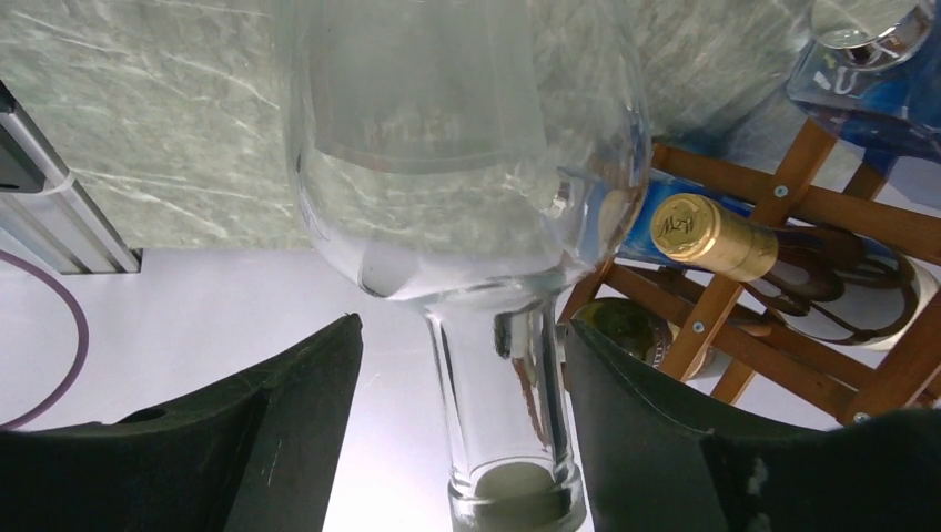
Operator: Would moving the wine rack at x=853, y=390 left or right bring it to the horizontal centre of the image?
Robot: Left.
Operator: Tell me if the gripper is on the right or left side of the wine bottle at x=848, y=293 as shown in the photo.
Robot: Left.
Operator: Moving forward 6 cm, would the gripper's fingertips go farther than the wine rack at x=853, y=390?
Robot: Yes.
Operator: Should the wine bottle go down or up in the frame in order to reach the wine rack at x=853, y=390?
Robot: Down.
